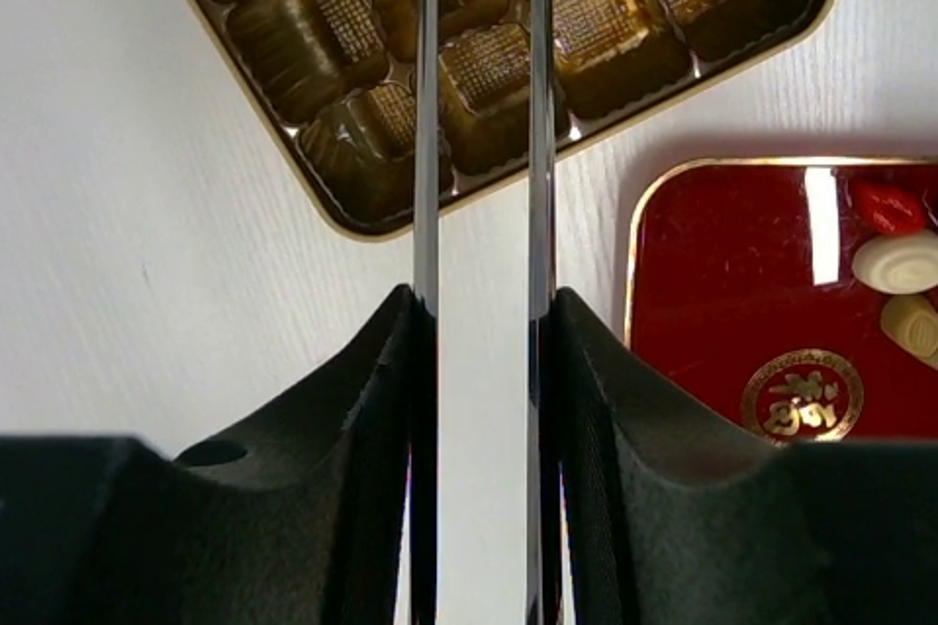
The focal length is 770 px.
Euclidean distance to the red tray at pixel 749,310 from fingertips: 211 millimeters
